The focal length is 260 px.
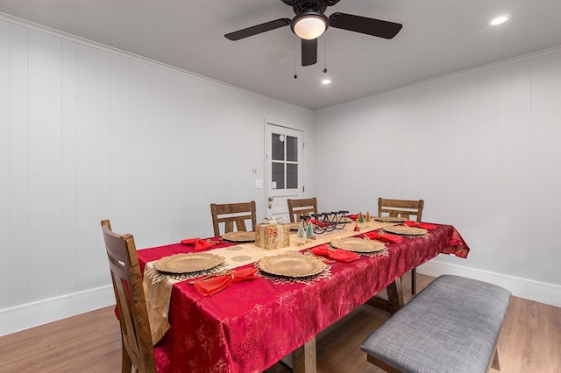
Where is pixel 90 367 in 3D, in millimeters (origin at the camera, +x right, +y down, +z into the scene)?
(-1231, 1174, 1662)

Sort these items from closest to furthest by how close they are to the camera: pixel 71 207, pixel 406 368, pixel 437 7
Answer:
pixel 406 368 < pixel 437 7 < pixel 71 207

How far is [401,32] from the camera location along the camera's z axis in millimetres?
2227

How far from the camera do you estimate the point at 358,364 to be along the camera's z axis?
167cm

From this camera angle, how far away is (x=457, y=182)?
10.2 feet

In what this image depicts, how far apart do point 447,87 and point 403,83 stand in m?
0.50

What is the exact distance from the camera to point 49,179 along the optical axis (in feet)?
7.26

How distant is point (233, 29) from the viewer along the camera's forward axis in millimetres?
2191

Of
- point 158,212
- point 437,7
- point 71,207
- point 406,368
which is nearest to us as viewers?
point 406,368

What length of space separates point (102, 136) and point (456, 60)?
12.2 feet

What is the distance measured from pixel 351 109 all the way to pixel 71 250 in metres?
3.95

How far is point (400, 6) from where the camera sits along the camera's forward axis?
188cm

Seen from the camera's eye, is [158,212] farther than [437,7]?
Yes

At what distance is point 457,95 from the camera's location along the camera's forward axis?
3.08 m

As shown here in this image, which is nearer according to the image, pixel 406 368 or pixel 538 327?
pixel 406 368

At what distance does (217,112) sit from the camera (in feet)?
10.9

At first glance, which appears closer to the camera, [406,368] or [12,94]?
[406,368]

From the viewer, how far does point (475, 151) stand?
9.75 feet

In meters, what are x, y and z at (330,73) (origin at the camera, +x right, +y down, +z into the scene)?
(0.60, -1.35, 3.04)

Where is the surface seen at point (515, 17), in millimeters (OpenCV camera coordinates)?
(1851, -1327, 2016)

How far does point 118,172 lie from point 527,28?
3907 mm

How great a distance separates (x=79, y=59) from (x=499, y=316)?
12.0 ft

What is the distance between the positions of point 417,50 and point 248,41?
166 centimetres
